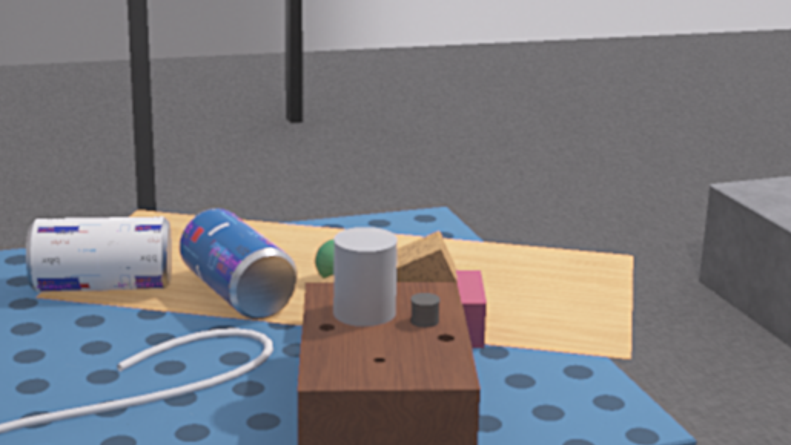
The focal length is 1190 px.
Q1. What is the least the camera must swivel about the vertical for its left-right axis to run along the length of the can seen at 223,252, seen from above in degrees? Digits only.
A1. 58

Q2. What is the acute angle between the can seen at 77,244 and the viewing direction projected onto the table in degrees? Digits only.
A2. 83

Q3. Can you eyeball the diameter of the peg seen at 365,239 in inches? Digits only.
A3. 1.9

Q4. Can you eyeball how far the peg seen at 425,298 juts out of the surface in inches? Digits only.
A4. 0.8

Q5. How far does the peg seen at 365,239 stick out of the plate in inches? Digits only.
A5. 2.4

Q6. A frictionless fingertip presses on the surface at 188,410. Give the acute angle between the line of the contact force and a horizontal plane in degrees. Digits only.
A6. 90

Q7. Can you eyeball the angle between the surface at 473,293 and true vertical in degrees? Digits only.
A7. 90

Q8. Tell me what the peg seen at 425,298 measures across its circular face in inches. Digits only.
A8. 0.9

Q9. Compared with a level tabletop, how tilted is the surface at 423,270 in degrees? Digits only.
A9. 90

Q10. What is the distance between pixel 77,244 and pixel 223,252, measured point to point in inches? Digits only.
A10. 5.2

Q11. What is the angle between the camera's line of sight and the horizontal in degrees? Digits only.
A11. 21

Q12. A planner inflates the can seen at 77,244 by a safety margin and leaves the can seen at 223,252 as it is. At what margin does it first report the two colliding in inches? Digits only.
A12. 0.3

